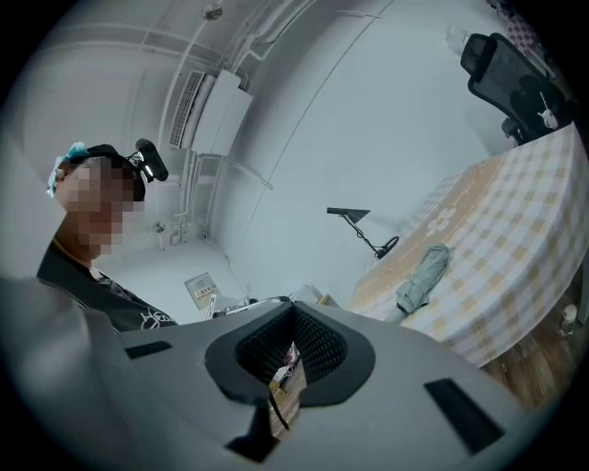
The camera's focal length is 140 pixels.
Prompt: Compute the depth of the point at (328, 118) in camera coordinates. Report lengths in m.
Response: 1.103 m

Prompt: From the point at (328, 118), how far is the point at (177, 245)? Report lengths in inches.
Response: 125.4 in

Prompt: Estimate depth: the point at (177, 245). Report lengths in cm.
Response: 227.8 cm

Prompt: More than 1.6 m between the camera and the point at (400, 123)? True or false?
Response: false

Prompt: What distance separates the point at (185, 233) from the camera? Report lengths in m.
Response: 2.307 m

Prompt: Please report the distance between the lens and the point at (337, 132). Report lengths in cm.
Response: 110.2 cm

